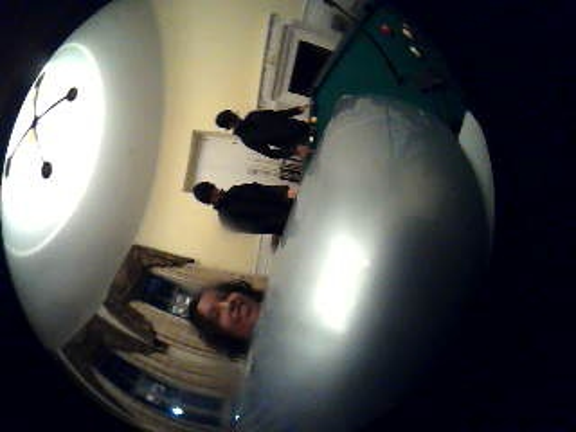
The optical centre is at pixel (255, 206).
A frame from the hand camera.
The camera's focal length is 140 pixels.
Compute the depth of the surface at <177, 249> in camera coordinates.
Around 2.5 meters.
Range to the surface at <234, 303>?
Somewhere near 0.4 meters.
Checking: how far is the surface at <152, 216> from my camera right now?
Around 2.6 meters.
Need depth of the surface at <168, 227> from the camera.
Looks like 2.6 meters.
If you measured straight from the surface at <168, 227> to the surface at <177, 249> with a ruler, what would you get?
My estimate is 0.5 meters.
Out of the surface at <287, 123> and the surface at <168, 229>, which is closer in?
The surface at <287, 123> is nearer the lens.
How far would I have to move to get from the surface at <234, 303> to the surface at <168, 229> in a straight line?
Approximately 2.8 meters.
So how far is the surface at <251, 179> from the surface at <152, 216>?
roughly 2.3 meters
